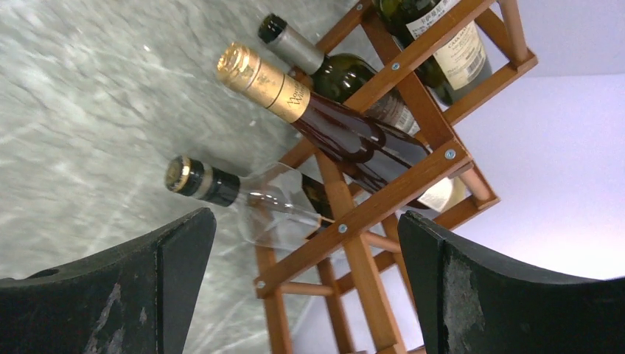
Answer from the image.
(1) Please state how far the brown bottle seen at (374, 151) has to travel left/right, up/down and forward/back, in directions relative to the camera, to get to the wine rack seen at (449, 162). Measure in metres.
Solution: 0.047m right; 0.012m down; 0.050m back
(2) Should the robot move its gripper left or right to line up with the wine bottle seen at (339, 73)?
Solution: right
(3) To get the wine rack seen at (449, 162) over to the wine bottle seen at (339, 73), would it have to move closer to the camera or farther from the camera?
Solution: farther
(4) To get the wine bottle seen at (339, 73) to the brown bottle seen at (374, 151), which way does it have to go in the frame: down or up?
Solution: down
